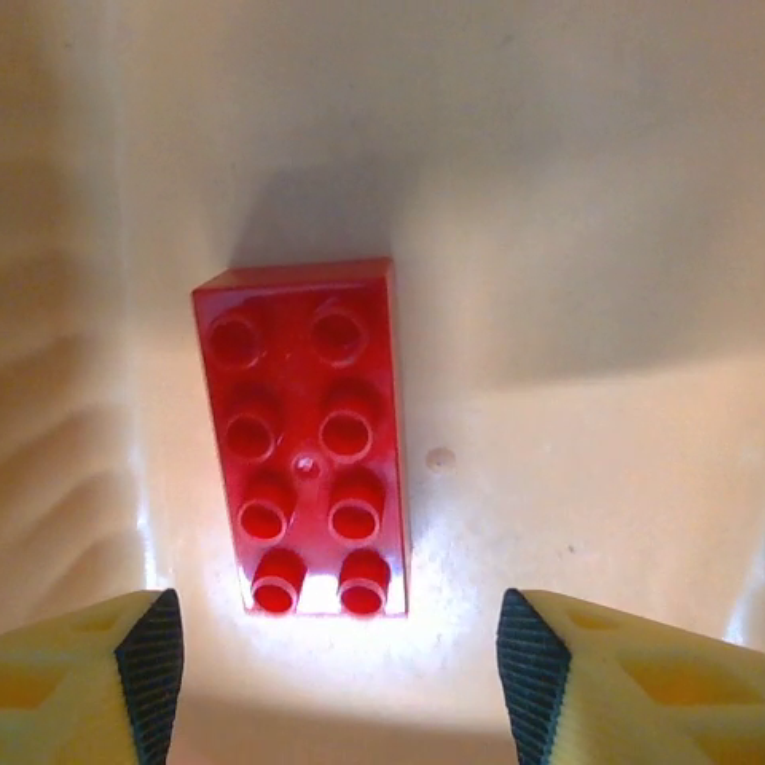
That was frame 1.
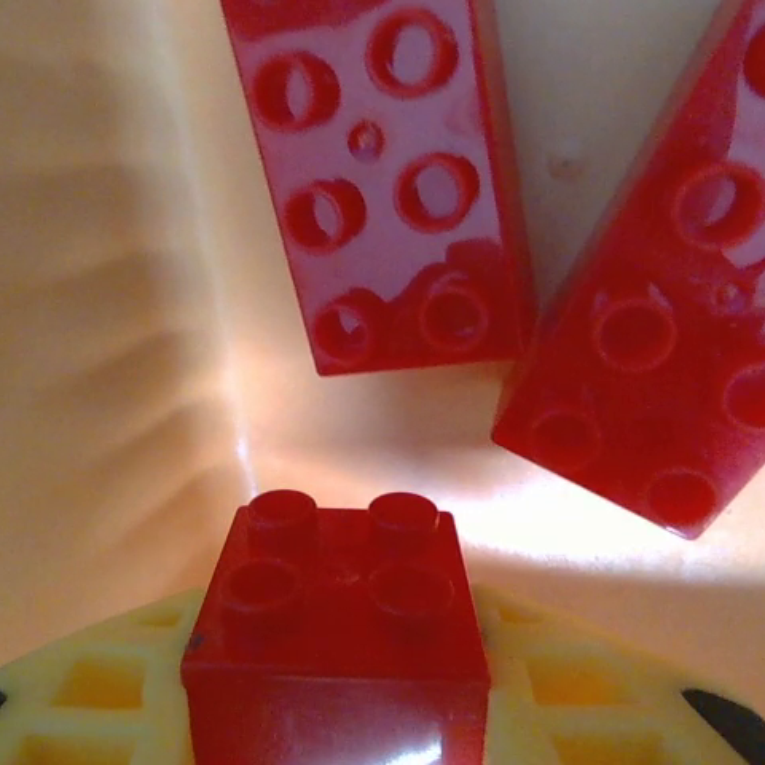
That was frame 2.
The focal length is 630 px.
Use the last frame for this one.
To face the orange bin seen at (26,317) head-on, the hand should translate 1.8 in to the left and 1.6 in up.
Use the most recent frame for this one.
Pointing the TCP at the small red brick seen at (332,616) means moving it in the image up.
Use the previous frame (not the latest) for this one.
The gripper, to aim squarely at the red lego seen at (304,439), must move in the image up.
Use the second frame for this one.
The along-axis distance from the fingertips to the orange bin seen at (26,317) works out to 0.7 in.
